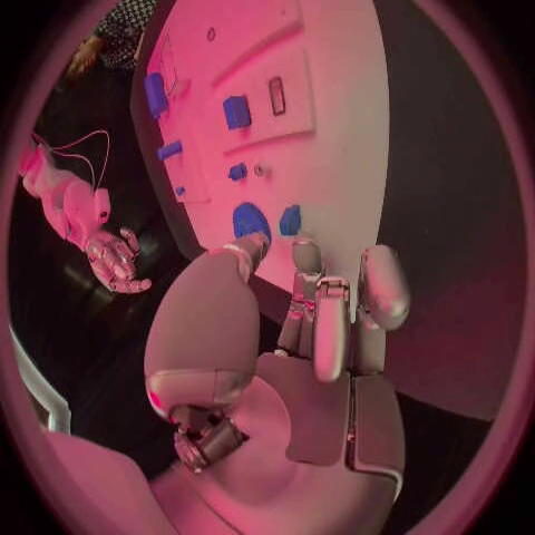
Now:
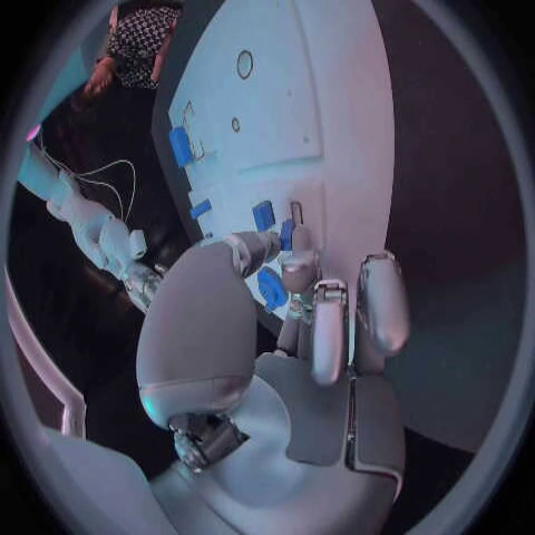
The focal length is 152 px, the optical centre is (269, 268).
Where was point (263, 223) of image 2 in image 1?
[234, 119]
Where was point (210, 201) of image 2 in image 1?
[181, 142]
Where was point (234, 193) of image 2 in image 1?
[205, 117]
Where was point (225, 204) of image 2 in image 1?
[196, 137]
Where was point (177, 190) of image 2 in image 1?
[151, 155]
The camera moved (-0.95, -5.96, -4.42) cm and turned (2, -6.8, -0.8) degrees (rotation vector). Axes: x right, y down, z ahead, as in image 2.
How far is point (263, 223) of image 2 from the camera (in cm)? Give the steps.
Match in image 1: (234, 119)
Lens distortion: too large to triangulate
Depth ≈ 15.2 cm
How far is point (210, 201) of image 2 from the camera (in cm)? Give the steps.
Match in image 1: (181, 142)
Lens distortion: too large to triangulate
Depth ≈ 25.6 cm
